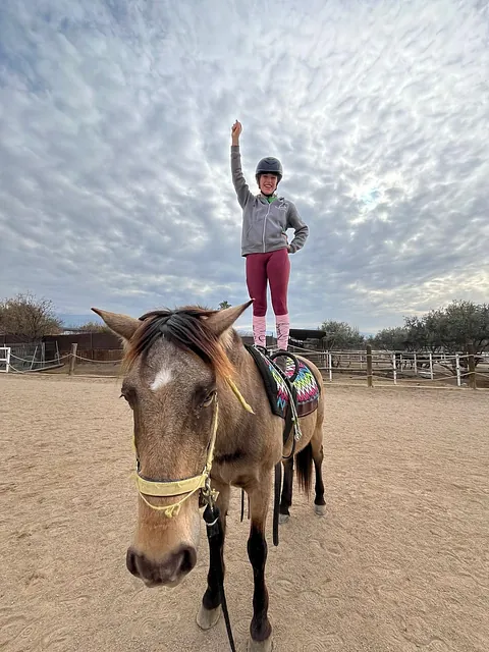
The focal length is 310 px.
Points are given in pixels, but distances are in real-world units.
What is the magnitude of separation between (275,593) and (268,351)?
6.30ft

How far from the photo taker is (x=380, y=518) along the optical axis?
3.46m

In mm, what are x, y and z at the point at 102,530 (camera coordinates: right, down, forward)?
(-1454, 2090, 3178)

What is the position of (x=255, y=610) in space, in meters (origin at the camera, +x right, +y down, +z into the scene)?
(0.07, 1.82, 1.98)

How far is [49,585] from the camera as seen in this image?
2.42 m

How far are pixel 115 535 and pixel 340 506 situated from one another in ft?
8.27

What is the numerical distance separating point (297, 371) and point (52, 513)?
125 inches

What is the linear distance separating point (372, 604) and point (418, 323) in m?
33.1

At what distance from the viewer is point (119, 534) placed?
311 centimetres

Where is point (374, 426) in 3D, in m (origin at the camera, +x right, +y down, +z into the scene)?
(3.18, 2.46, 7.61)

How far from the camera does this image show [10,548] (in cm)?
284

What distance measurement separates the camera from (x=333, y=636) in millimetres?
2004

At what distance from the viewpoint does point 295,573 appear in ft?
8.54

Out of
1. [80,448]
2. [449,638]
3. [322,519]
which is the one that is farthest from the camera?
[80,448]

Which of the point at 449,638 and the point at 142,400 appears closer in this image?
the point at 142,400

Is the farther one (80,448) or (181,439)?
(80,448)

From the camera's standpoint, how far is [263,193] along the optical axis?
3391 millimetres

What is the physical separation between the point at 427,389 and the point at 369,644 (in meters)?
12.6

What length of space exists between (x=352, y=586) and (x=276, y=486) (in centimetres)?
113

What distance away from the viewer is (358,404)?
10.3m

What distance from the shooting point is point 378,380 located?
668 inches

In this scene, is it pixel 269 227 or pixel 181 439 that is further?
pixel 269 227

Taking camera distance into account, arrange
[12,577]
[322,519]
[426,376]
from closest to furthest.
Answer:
[12,577], [322,519], [426,376]
